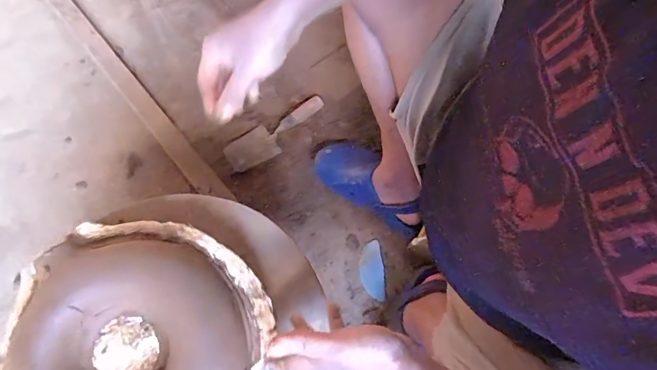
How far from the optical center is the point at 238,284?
45.0 centimetres

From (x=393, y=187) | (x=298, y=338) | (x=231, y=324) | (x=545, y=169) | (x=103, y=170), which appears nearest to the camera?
(x=545, y=169)

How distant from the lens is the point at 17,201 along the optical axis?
80.0 cm

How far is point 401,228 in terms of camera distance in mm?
825

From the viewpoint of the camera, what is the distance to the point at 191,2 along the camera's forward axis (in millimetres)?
964

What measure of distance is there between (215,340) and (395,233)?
48.3 cm

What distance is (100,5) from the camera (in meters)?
0.99

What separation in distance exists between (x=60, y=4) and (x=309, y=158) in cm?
69.3

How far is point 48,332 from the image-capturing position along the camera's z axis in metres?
0.39

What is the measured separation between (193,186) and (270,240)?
365 millimetres

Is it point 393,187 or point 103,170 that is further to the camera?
point 103,170

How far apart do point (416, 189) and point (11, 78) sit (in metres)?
0.95

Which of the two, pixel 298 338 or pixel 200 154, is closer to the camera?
pixel 298 338

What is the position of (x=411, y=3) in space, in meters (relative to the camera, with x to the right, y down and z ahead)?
(0.106, -0.233, 0.510)

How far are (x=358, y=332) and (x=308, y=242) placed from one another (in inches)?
18.06

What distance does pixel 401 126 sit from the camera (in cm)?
59.7

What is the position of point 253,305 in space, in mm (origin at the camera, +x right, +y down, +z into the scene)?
(-84, 136, 446)

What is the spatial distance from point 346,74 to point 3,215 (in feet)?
2.50

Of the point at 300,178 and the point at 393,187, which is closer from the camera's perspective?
the point at 393,187

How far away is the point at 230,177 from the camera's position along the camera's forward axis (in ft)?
2.79

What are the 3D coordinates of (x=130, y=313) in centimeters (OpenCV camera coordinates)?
(-21.8, 14.2, 43.6)

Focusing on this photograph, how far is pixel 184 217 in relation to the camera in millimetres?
544

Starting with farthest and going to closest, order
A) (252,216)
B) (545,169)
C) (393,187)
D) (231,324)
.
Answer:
(393,187), (252,216), (231,324), (545,169)
